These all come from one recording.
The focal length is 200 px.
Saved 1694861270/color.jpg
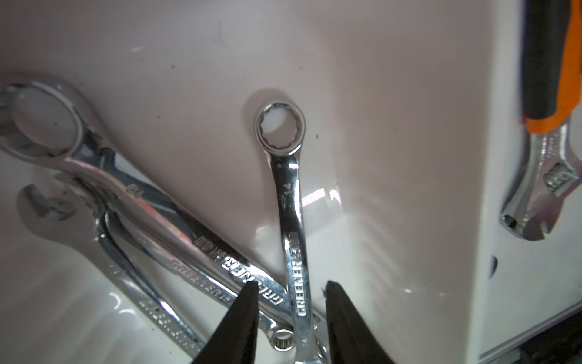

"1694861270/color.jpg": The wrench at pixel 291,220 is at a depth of 0.105 metres.
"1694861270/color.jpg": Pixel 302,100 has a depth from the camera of 0.091 metres.
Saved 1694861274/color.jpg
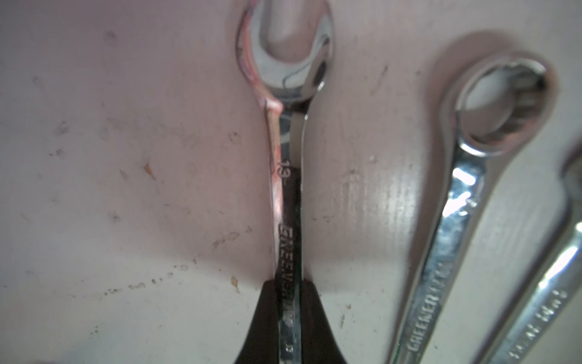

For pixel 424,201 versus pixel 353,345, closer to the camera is pixel 424,201.
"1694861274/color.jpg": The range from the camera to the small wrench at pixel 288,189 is 0.072 metres.
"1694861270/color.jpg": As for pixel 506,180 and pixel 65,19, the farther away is pixel 506,180.
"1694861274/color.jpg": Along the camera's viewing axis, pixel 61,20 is 0.062 metres out.
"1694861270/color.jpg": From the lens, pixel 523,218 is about 0.140 metres away.
